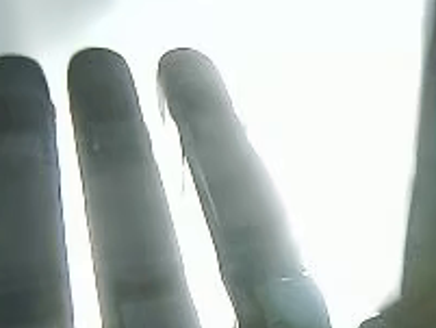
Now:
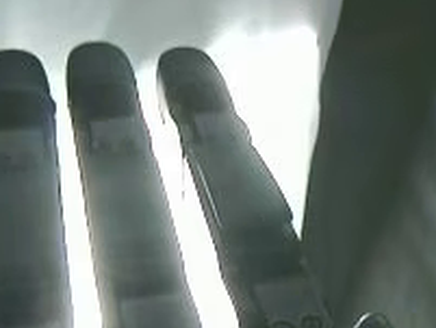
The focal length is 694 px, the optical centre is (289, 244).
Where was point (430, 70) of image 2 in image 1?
out of view
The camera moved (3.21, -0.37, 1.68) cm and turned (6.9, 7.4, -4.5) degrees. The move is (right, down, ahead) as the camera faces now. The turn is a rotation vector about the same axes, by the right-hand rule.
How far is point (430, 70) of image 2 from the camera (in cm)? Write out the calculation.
Match in image 1: out of view, so can't triangulate
Estimated depth ≈ 79.9 cm
